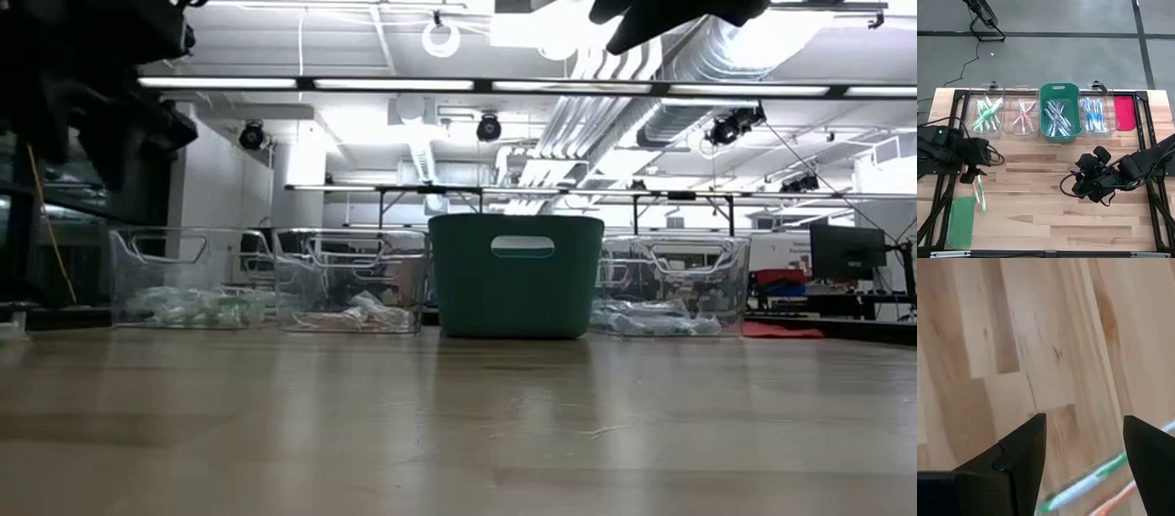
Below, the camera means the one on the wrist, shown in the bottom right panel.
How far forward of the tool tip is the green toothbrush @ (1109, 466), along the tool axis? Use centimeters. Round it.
The fingertips would draw even with the green toothbrush @ (1109, 466) after a forward move of 8 centimeters.
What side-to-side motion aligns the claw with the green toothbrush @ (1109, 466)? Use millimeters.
With respect to the gripper tips, the lateral displacement of the green toothbrush @ (1109, 466) is 31 millimeters right.
